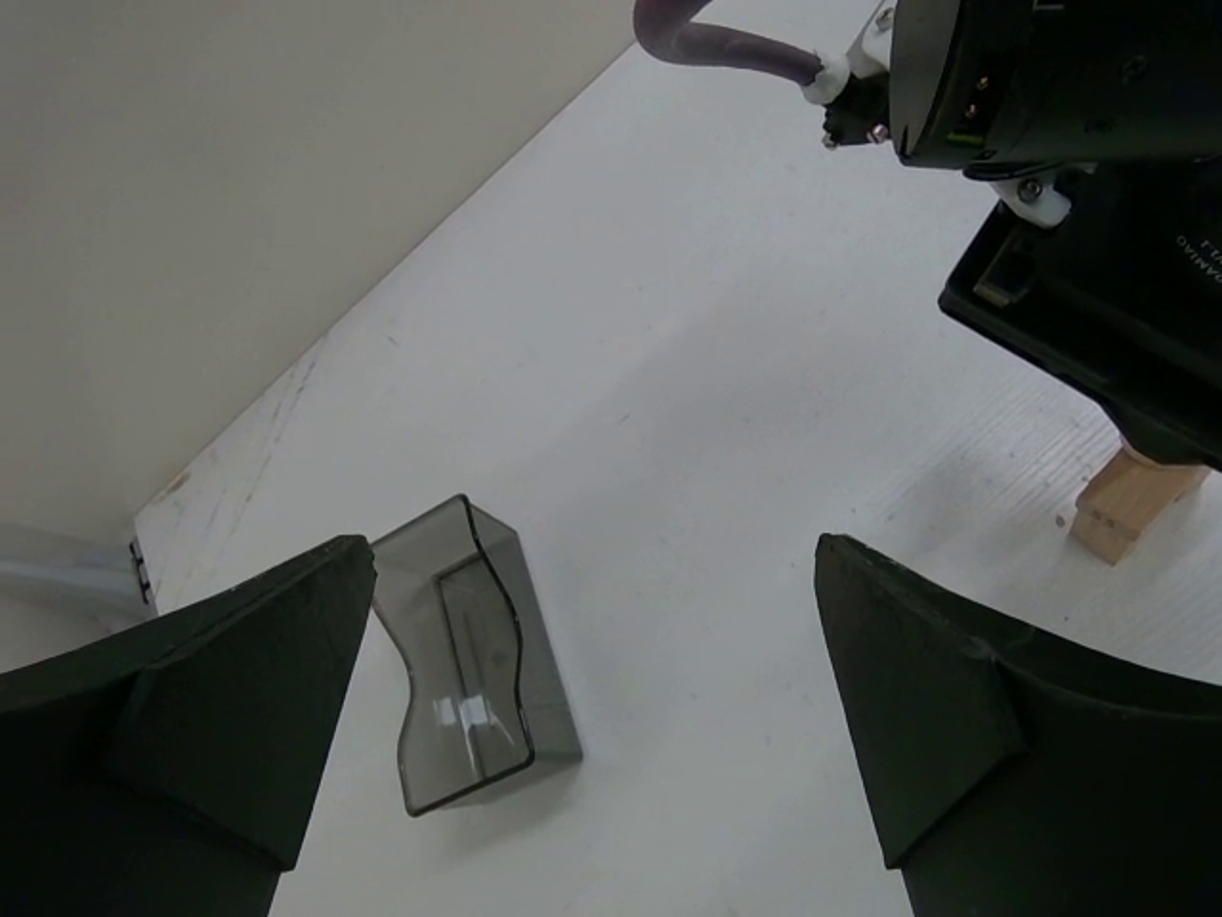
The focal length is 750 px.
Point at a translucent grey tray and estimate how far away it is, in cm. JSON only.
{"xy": [489, 726], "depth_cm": 45.0}
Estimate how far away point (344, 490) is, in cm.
56.9
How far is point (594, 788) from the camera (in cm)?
41.2
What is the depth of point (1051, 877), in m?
0.072
